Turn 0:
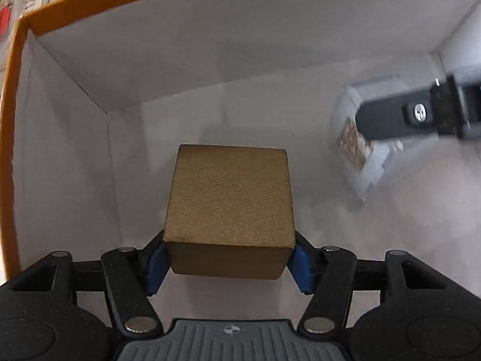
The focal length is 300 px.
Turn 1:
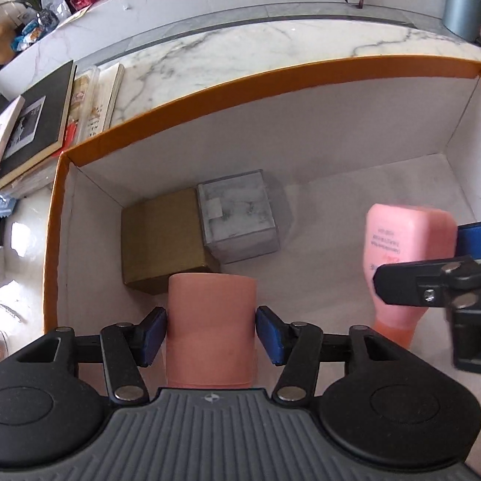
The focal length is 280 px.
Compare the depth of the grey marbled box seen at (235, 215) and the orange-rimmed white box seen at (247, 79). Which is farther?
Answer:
the grey marbled box
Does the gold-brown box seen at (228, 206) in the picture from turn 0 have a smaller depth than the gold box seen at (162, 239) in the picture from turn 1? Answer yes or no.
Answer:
yes
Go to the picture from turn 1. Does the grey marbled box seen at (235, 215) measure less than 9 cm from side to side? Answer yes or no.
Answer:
yes
